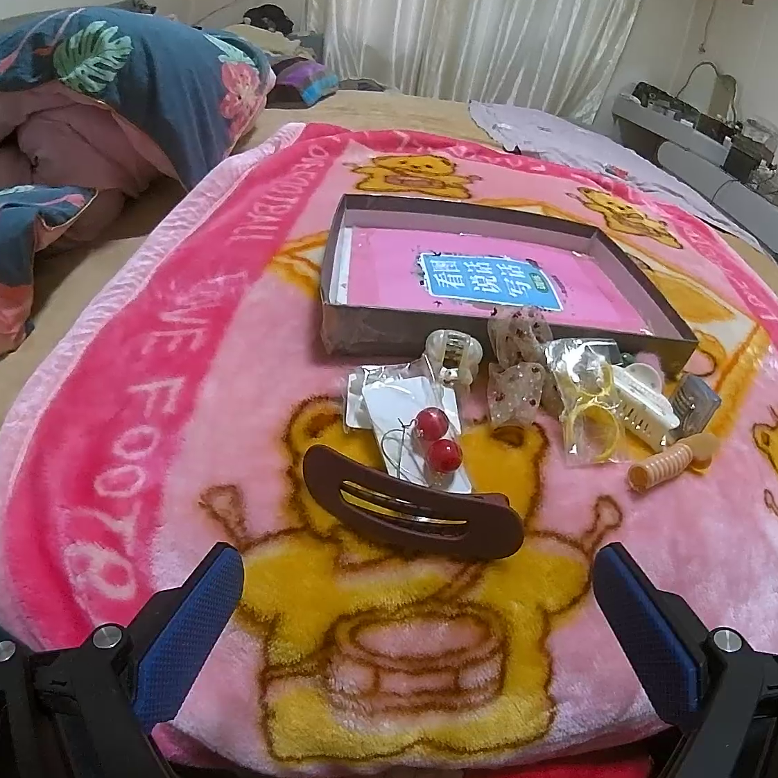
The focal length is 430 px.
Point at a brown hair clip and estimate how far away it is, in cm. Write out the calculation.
Position in the image: (412, 514)
Edges: (304, 483), (520, 543)
Size in the image = √((520 - 304)² + (543 - 483)²) = 224 px
Physical size ≈ 10.7 cm
Depth = focal length · physical size / size in the image = 430 · 10.7 / 224 = 20.5 cm
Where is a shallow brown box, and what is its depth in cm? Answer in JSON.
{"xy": [346, 330], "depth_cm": 26.6}
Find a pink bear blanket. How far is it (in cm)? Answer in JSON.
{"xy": [139, 441], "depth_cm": 22.0}
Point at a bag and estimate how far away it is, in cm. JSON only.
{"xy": [588, 412], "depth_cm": 24.6}
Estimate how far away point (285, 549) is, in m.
0.189
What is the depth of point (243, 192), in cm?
45.8
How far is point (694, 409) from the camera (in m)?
0.258
